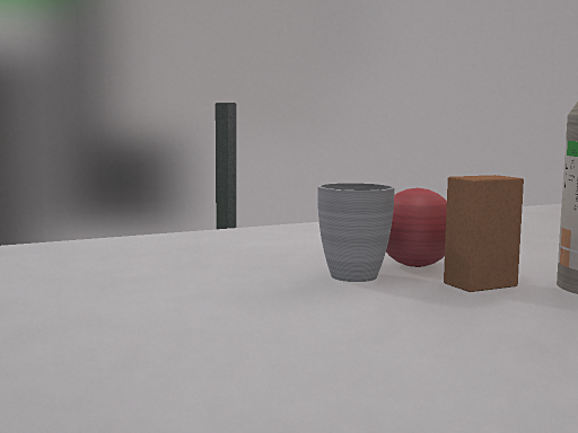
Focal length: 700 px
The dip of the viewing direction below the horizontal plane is 8°.
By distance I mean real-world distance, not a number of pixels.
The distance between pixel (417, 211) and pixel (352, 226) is 0.059 m.
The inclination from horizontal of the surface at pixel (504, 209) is 90°.
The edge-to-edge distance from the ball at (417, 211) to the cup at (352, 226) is 0.008 m.
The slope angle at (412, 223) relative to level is 76°.
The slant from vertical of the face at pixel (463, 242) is 0°.
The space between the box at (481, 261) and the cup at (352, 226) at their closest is 0.034 m.
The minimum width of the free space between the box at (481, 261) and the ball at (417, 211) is 0.023 m.
